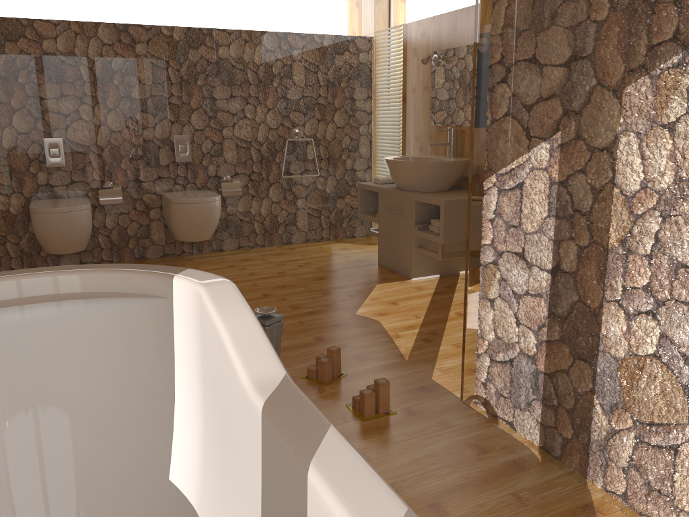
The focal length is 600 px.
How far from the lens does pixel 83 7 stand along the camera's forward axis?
160 inches

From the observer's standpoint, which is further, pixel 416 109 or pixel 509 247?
pixel 416 109

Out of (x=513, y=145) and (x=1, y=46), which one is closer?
(x=513, y=145)

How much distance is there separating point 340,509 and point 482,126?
5.03 feet

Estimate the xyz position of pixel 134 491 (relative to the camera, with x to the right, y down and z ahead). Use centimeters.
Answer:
(-51, 57, 145)

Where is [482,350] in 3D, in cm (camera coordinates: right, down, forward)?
(49, 32, 211)

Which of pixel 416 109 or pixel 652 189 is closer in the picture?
pixel 652 189

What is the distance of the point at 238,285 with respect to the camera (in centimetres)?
386

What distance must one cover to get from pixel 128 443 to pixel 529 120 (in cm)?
142

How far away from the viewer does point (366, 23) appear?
497 centimetres

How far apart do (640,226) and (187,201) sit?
325 cm

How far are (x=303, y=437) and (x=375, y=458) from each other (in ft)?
3.59

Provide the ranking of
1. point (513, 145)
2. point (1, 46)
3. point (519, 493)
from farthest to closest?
point (1, 46) > point (513, 145) > point (519, 493)

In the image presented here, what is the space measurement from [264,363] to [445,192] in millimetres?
2943

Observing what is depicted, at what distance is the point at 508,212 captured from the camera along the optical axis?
191 centimetres

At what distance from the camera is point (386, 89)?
5.01 m

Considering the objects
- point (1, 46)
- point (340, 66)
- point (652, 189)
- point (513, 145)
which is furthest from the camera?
point (340, 66)

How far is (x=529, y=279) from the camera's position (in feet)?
6.08

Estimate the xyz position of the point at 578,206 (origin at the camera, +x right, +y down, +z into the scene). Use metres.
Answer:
(0.65, -0.14, 1.64)

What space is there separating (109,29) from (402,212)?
7.90ft

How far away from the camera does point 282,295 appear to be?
3.64m

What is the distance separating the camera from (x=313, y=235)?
5157mm

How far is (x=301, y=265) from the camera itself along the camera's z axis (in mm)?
4372
